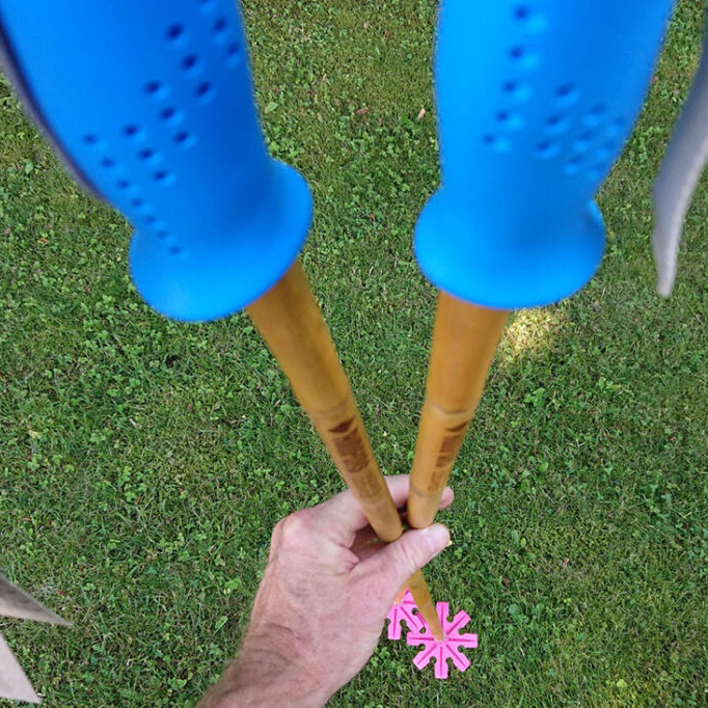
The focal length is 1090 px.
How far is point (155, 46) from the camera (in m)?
0.712
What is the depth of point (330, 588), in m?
1.495
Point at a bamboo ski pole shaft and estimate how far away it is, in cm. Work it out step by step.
Position in the image: (329, 407)
Opposite edges: (275, 286), (438, 636)
Apparent size = √((438 - 275)² + (636 - 286)²) = 386 px
Physical size ≈ 36.0 cm
Depth = focal length · physical size / apparent size = 1090 · 36.0 / 386 = 101.7 cm
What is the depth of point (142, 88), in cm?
72.4
